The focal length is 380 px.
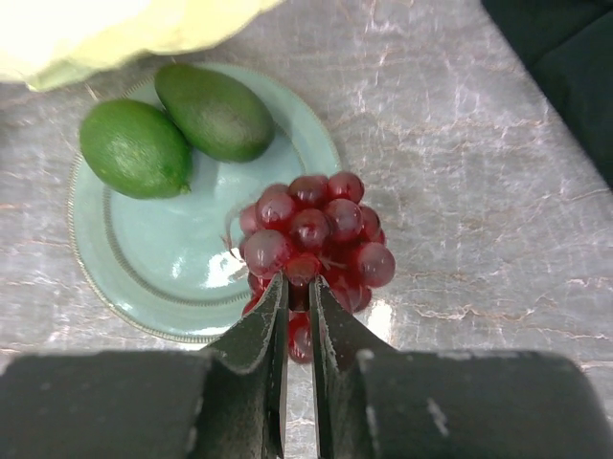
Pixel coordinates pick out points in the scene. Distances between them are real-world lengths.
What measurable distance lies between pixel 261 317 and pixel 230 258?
0.667 ft

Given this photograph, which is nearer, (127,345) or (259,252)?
(259,252)

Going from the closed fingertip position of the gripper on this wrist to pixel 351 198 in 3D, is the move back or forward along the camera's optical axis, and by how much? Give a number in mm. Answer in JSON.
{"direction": "forward", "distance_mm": 38}

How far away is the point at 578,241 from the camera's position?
28.6 centimetres

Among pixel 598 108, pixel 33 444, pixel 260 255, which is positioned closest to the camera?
pixel 33 444

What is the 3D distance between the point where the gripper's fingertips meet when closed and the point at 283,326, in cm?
5.4

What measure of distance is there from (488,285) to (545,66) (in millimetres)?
176

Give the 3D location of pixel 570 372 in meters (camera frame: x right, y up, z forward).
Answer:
(0.024, -0.013, 0.033)

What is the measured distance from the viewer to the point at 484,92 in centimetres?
30.2

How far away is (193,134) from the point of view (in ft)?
0.86

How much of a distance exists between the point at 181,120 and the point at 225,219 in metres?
0.08

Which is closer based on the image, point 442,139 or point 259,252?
point 259,252

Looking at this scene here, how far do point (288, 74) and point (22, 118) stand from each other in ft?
0.79

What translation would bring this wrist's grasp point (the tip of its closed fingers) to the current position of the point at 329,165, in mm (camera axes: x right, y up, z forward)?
(20, 70, 138)

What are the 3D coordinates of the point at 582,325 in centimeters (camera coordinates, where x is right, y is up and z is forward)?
(21.0, -7.2, 28.0)

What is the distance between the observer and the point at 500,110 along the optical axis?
300mm

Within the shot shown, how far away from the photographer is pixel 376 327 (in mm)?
291

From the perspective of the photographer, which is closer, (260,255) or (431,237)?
(260,255)

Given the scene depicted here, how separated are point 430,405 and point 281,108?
289 millimetres

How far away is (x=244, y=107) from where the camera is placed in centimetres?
25.5

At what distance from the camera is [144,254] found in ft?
0.98

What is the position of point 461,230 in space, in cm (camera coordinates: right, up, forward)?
(12.3, 0.0, 29.3)

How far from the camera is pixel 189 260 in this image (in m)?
0.30

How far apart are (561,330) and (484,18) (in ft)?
0.84

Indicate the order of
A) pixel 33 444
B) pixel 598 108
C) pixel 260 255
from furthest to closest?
pixel 598 108 > pixel 260 255 > pixel 33 444

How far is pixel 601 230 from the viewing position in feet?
0.94

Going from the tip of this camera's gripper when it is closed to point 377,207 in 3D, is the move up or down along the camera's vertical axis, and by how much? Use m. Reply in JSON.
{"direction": "up", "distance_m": 0.039}
